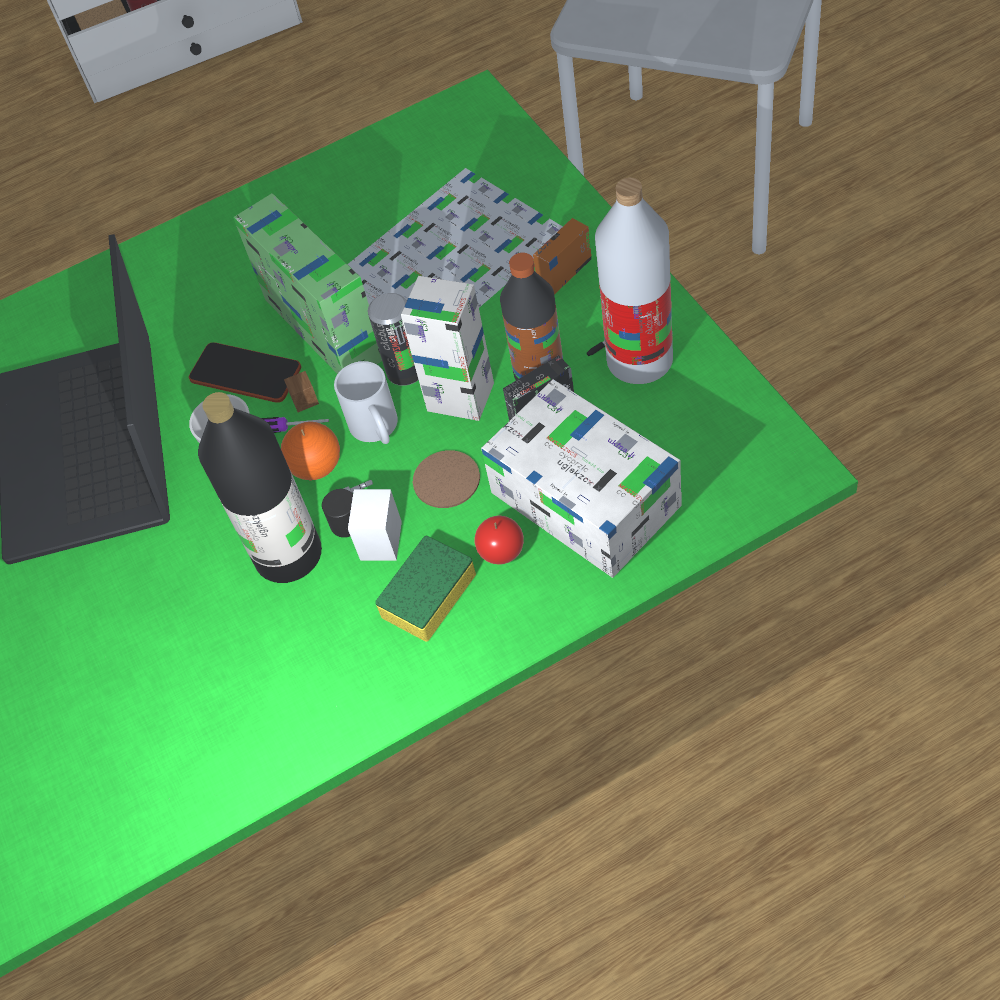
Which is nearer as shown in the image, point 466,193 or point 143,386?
point 143,386

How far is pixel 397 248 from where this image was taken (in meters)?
2.045

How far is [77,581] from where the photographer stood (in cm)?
179.3

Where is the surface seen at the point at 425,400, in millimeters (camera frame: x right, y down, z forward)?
(-98, -130, 1853)

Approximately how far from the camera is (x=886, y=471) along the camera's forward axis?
8.303 ft

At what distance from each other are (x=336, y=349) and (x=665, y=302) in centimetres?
43.5

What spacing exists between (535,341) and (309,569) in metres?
0.403

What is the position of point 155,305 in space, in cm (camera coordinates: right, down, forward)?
(-49.8, -28.1, 204.2)

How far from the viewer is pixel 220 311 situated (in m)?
2.020

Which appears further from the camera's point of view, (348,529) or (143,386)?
(143,386)

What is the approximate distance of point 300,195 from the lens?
2.131 meters

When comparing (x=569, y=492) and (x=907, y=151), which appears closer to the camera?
(x=569, y=492)

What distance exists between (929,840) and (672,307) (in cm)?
91.9

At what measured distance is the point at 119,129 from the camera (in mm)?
3305

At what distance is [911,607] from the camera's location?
2377 millimetres

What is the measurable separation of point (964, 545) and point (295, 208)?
125.8 centimetres

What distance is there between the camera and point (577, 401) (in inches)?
68.00
